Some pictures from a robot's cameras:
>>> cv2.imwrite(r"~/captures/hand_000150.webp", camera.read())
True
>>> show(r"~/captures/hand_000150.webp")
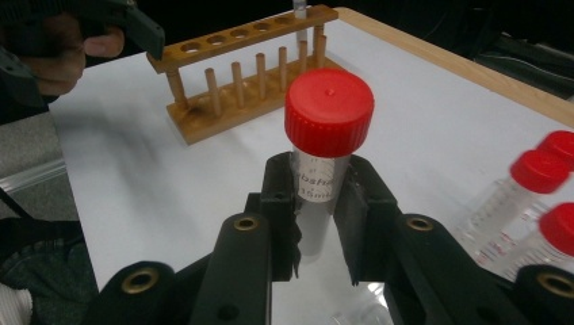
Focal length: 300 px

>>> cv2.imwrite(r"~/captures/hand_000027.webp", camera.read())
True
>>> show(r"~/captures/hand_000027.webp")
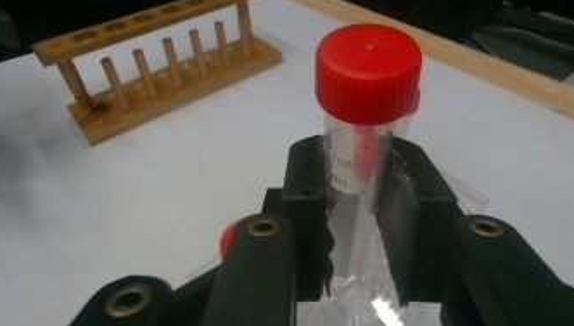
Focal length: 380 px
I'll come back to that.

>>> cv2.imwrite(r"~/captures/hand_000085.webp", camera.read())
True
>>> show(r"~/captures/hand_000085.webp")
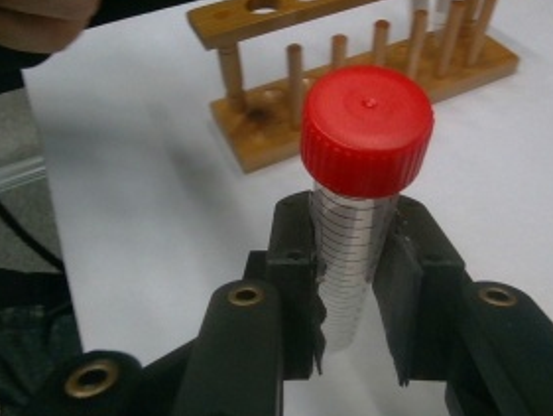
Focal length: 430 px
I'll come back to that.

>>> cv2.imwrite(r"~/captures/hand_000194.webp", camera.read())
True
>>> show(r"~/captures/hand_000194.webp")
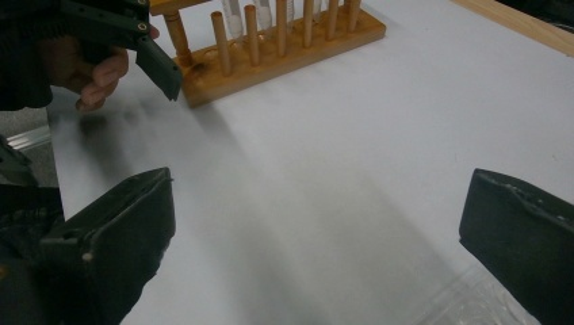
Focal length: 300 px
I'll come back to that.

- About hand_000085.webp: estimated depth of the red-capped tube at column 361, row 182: 6.5 cm
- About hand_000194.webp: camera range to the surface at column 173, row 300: 17.7 cm
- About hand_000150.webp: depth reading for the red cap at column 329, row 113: 5.3 cm
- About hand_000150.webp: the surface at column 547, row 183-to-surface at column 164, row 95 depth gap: 26.7 cm
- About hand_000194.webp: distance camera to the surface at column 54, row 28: 17.6 cm
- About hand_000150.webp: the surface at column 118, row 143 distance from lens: 33.5 cm
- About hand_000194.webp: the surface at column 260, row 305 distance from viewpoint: 17.5 cm
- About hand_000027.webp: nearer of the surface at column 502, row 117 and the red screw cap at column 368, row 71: the red screw cap at column 368, row 71
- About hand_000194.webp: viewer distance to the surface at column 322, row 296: 17.8 cm
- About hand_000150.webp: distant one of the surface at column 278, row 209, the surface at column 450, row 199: the surface at column 450, row 199
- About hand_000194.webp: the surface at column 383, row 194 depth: 22.1 cm
